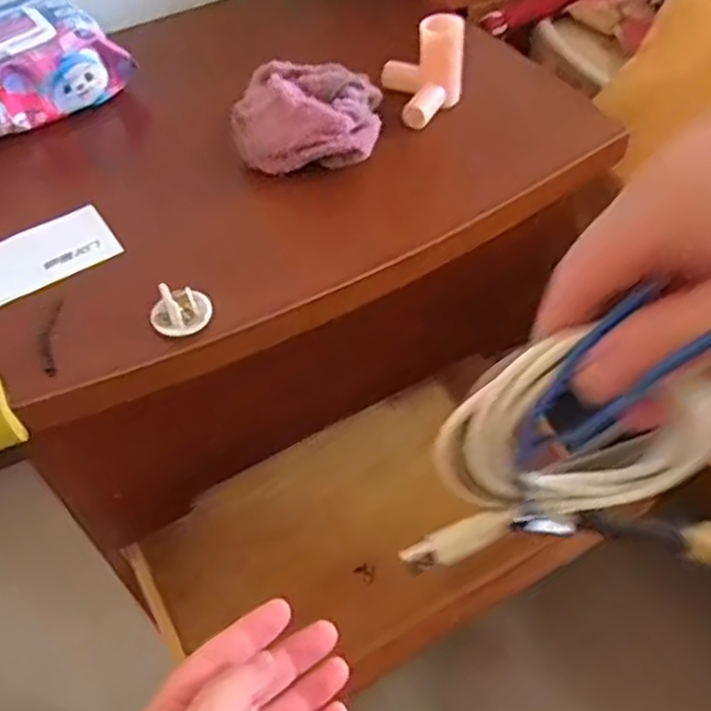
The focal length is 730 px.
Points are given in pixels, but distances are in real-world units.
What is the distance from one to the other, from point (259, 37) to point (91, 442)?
1.303 feet

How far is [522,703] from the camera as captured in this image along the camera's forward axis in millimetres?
781

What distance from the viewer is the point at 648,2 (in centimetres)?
61.3

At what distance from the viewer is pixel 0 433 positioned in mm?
372

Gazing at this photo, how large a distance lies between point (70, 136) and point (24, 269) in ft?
0.518

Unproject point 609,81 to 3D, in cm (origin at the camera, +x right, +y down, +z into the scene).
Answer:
(21.1, -22.8, 60.8)

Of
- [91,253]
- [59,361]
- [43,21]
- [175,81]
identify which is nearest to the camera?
[59,361]

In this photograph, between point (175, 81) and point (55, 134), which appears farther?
point (175, 81)

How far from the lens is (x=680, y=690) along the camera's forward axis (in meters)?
0.746

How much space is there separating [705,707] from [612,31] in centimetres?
65.4

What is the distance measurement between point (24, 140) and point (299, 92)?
8.56 inches

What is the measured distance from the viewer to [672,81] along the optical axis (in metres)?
0.555

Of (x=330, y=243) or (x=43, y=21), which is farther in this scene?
(x=43, y=21)

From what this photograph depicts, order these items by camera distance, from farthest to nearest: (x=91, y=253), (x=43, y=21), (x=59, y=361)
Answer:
1. (x=43, y=21)
2. (x=91, y=253)
3. (x=59, y=361)

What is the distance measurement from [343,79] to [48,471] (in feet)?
1.045

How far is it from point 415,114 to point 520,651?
0.587 meters

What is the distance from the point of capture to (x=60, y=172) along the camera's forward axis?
52.7 centimetres

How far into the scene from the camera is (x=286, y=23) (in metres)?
0.665

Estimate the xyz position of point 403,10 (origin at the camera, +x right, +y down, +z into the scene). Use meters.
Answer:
(0.043, -0.306, 0.649)

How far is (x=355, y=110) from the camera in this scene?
0.467 m

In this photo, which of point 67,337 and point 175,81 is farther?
point 175,81

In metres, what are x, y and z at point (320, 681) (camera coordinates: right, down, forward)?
(-0.016, 0.149, 0.334)

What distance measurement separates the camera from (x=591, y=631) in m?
0.787
